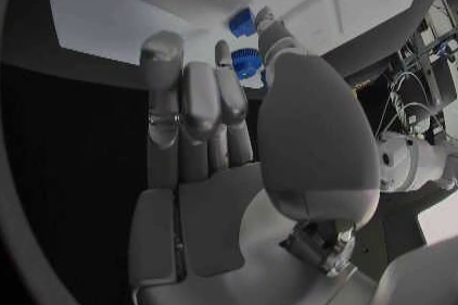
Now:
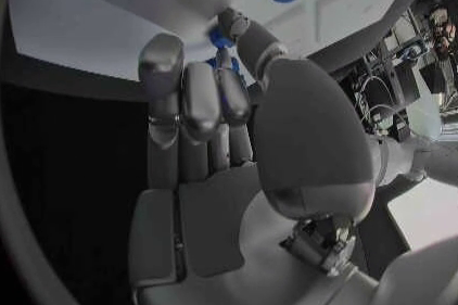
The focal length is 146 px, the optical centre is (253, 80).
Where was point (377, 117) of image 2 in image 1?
[412, 119]
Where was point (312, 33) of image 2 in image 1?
[333, 23]
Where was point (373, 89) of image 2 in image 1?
[408, 88]
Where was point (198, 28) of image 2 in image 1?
[220, 23]
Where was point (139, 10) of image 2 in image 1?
[168, 8]
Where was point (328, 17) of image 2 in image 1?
[348, 6]
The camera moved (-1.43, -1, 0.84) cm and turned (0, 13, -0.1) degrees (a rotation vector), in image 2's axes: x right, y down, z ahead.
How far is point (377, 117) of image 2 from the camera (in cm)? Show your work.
In image 1: (412, 119)
Lens distortion: too large to triangulate
Estimated depth ≈ 94.5 cm
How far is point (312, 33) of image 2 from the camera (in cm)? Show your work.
In image 1: (333, 23)
Lens distortion: too large to triangulate
Estimated depth ≈ 19.8 cm
